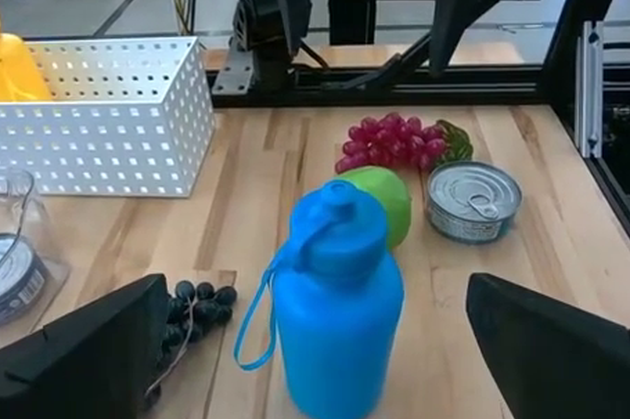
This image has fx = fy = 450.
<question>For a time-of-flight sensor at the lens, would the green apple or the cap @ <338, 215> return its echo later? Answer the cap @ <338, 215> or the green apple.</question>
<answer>the green apple</answer>
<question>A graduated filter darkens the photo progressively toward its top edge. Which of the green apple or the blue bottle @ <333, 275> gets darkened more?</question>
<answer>the green apple</answer>
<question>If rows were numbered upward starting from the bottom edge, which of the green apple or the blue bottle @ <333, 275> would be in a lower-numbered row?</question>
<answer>the blue bottle</answer>
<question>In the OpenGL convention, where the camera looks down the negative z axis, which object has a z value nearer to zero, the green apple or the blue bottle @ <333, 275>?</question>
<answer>the blue bottle</answer>
